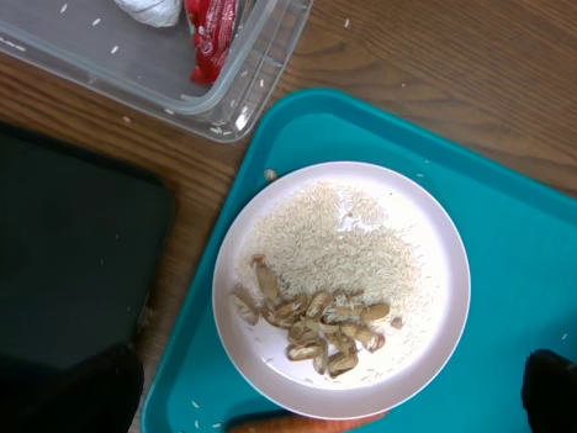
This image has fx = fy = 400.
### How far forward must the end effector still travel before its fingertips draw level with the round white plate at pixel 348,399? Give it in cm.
13.9 cm

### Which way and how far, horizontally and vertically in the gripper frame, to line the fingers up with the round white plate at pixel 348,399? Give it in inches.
right by 0.4 in, down by 7.0 in

